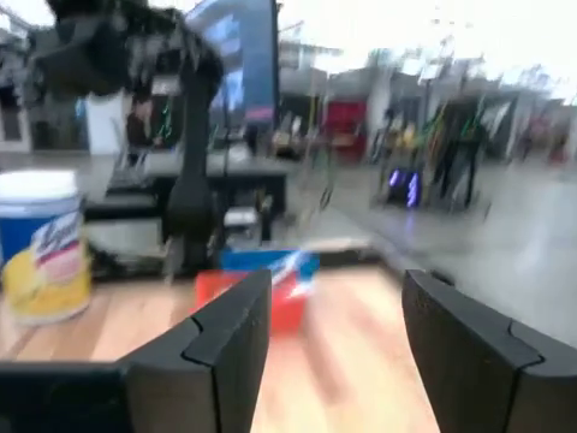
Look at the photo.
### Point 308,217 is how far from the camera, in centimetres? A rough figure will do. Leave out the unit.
444

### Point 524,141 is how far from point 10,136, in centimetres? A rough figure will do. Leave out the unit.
661

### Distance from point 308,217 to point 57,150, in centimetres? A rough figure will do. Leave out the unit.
318

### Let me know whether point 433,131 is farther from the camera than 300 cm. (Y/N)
Y

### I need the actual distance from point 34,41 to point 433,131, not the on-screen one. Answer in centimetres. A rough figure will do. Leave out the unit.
499

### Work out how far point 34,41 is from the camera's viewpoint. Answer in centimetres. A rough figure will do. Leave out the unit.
29

